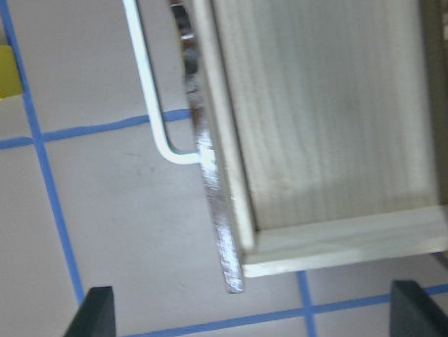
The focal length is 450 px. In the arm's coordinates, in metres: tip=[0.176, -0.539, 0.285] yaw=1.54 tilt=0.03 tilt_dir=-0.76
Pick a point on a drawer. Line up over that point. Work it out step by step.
Drawer: at (319, 90)
Where the gripper would land: (237, 185)
Offset right in the image ≈ 0.062 m
Offset up in the image ≈ 0.062 m
Image right, in the arm's axes = (cos(yaw), sin(yaw)) = (cos(1.54), sin(1.54)) = (0.031, 1.000)
Image up, in the arm's axes = (-sin(yaw), cos(yaw)) = (-1.000, 0.031)
Move = offset right × image right + offset up × image up = 0.062 × (0.031, 1.000) + 0.062 × (-1.000, 0.031) = (-0.060, 0.064) m
Target = tip + move = (0.176, -0.539) + (-0.060, 0.064) = (0.116, -0.475) m
Length of the move = √((-0.060)² + 0.064²) = 0.088 m
Already lined up (within 0.02 m)? 0.088 ≥ 0.02, so no
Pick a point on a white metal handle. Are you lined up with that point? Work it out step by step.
White metal handle: at (138, 41)
Where the gripper would land: (237, 185)
Offset right in the image ≈ -0.090 m
Offset up in the image ≈ 0.108 m
Image right, in the arm's axes = (cos(yaw), sin(yaw)) = (cos(1.54), sin(1.54)) = (0.031, 1.000)
Image up, in the arm's axes = (-sin(yaw), cos(yaw)) = (-1.000, 0.031)
Move = offset right × image right + offset up × image up = -0.090 × (0.031, 1.000) + 0.108 × (-1.000, 0.031) = (-0.111, -0.087) m
Target = tip + move = (0.176, -0.539) + (-0.111, -0.087) = (0.065, -0.626) m
Length of the move = √((-0.111)² + (-0.087)²) = 0.141 m
Lined up (within 0.02 m)? 0.141 ≥ 0.02, so no
